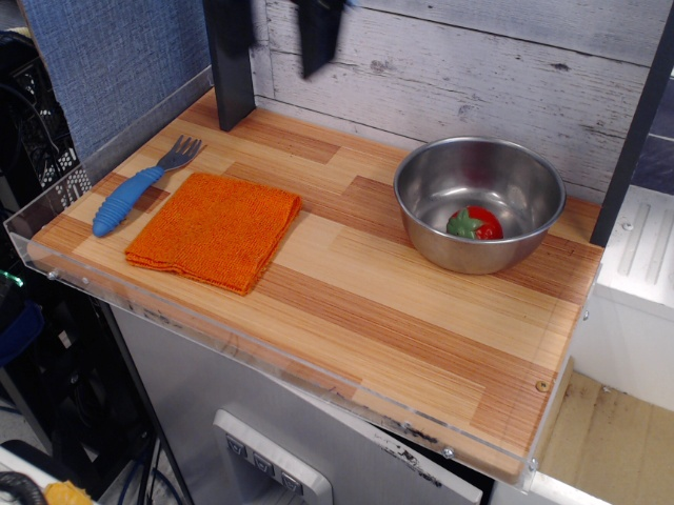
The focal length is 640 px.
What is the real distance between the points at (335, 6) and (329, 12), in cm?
0.5
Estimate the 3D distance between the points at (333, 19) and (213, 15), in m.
0.07
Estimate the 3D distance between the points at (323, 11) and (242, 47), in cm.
7.6
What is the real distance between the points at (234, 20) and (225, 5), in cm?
1.1
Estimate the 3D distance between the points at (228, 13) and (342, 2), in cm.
7.7
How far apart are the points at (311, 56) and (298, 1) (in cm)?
2.8
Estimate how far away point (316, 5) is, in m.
0.31
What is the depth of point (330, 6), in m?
0.32
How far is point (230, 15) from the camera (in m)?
0.35
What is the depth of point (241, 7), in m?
0.36
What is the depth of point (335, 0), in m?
0.31
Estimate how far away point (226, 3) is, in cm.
34.9
